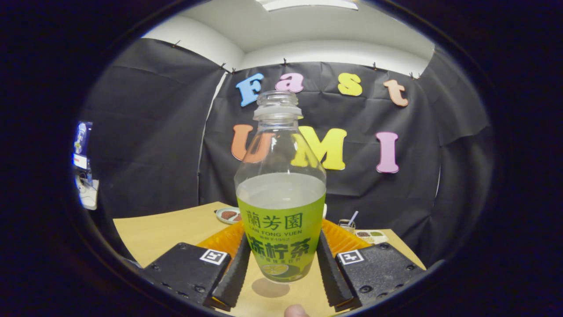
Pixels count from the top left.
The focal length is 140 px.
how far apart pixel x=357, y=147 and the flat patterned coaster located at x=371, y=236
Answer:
58.5 cm
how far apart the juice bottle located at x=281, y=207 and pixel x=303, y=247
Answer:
4.7 cm
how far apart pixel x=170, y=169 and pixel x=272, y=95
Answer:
115.3 cm
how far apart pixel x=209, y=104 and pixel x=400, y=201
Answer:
175.2 cm
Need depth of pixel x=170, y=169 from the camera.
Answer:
82.5 cm
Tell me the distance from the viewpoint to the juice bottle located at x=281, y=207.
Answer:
7.7 cm
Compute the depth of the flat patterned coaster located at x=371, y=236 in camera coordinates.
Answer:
49.5 cm
